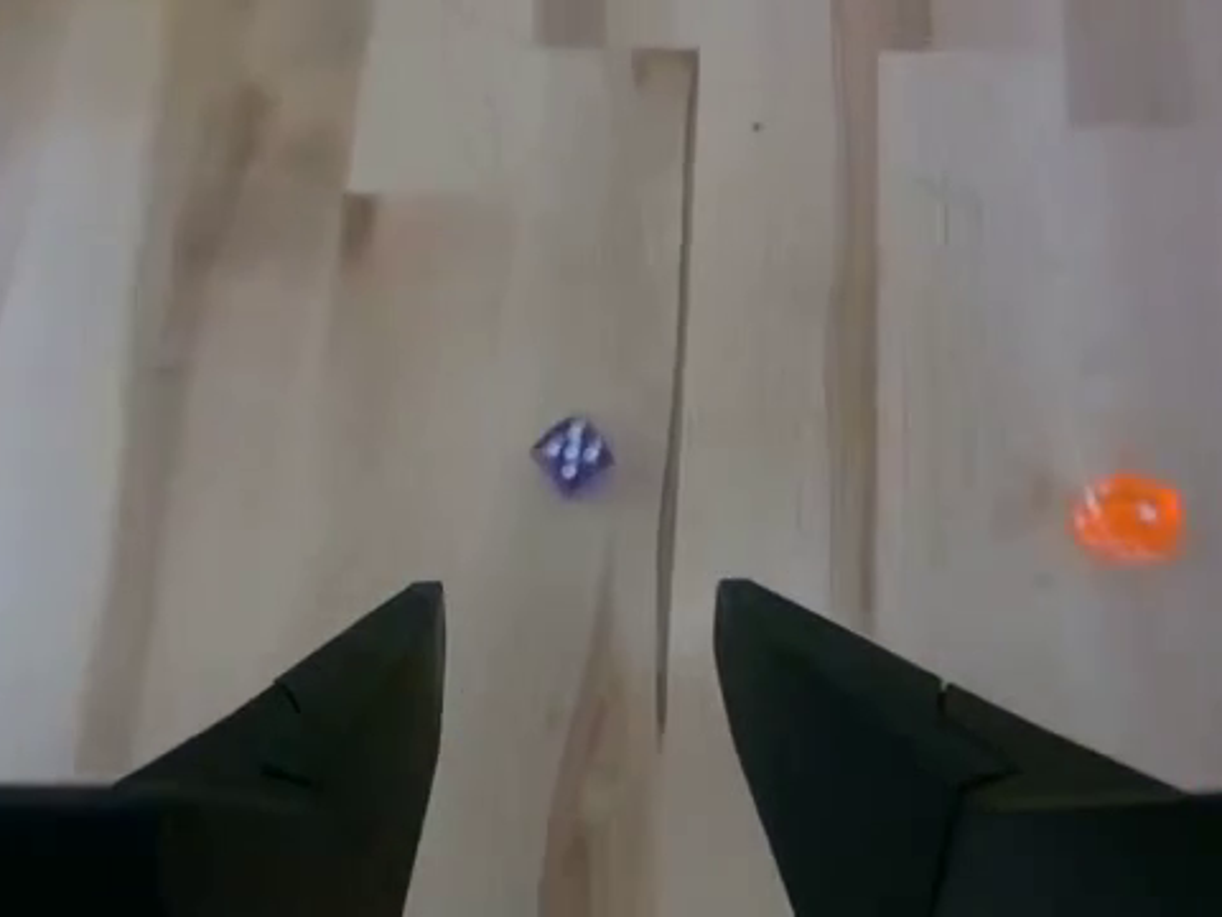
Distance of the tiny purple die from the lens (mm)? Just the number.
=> 188
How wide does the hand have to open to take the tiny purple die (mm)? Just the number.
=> 16
